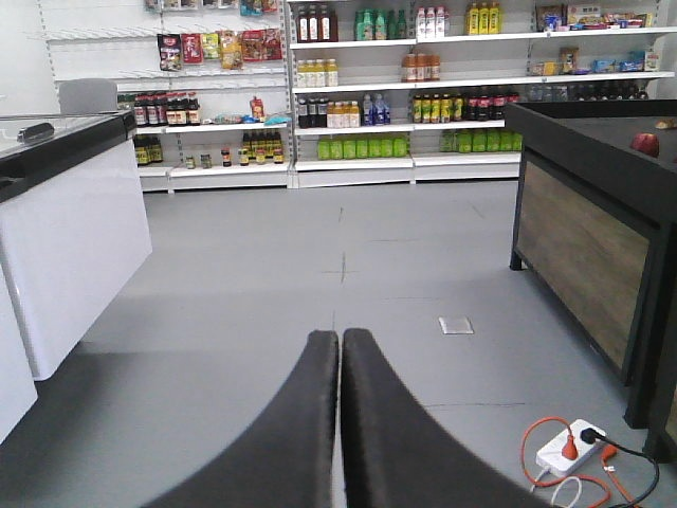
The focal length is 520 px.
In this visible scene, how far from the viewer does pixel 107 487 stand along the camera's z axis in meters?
1.350

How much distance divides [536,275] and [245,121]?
8.420ft

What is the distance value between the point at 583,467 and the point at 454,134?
10.189 feet

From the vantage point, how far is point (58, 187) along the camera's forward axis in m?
1.302

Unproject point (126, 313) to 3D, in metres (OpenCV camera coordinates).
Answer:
(-0.874, 0.319, 2.208)

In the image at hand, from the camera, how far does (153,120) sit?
3.957 metres

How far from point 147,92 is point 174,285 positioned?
2253 millimetres

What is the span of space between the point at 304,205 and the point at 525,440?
238.8 centimetres

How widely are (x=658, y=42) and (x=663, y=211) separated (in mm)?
3508

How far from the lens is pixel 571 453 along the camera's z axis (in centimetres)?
131.5

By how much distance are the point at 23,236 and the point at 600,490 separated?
1437mm

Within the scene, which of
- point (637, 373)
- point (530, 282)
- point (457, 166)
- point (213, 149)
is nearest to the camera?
point (637, 373)

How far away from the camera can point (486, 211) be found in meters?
3.289

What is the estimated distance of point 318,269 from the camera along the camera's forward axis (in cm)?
255.8

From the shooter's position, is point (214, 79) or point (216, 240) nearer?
point (216, 240)

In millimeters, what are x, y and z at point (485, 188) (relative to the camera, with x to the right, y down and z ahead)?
(1066, -347, 3739)

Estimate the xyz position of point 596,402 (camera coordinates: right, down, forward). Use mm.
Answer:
(767, 486, 1552)

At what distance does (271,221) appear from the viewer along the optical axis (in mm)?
3278

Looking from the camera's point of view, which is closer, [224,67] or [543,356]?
[543,356]

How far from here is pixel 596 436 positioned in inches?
53.57

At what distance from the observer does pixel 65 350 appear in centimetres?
132.0

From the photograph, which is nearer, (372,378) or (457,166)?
(372,378)

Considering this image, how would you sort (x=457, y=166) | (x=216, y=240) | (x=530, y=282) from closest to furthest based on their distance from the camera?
(x=530, y=282), (x=216, y=240), (x=457, y=166)
